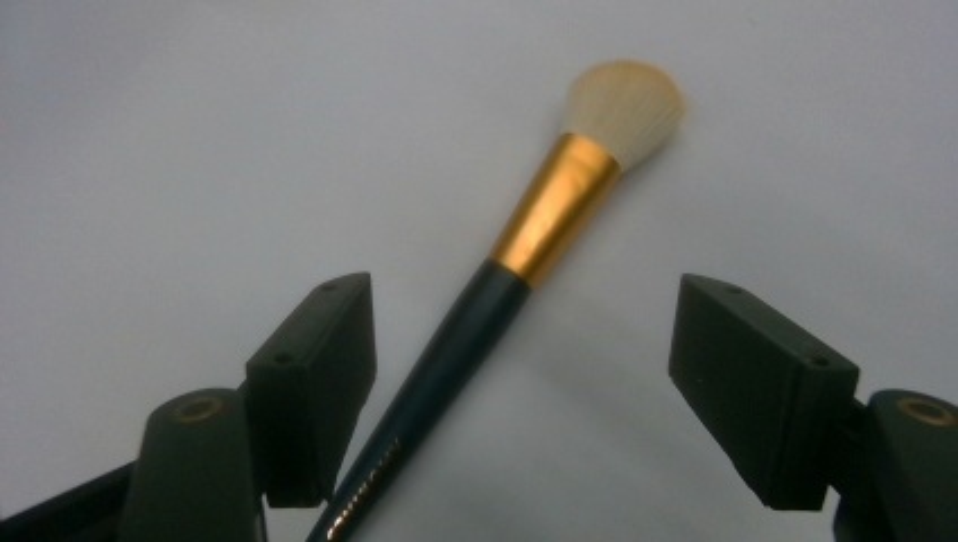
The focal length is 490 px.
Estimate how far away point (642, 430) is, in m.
0.141
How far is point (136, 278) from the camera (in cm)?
16.3
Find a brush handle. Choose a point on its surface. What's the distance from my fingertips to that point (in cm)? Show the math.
Where the fingertips would meet: at (516, 308), depth ≈ 11.2 cm
Brush handle: at (493, 296), depth ≈ 13.9 cm
Forward = object depth - fingertip depth = 13.9 - 11.2 = 2.7 cm
Right of the fingertips ≈ -0.4 cm
Down from the fingertips ≈ -0.1 cm
Straight-line distance = sqrt(forward^2 + right^2 + down^2) = sqrt(2.7^2 + (-0.4)^2 + (-0.1)^2) = 2.7 cm
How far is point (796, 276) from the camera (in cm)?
14.9
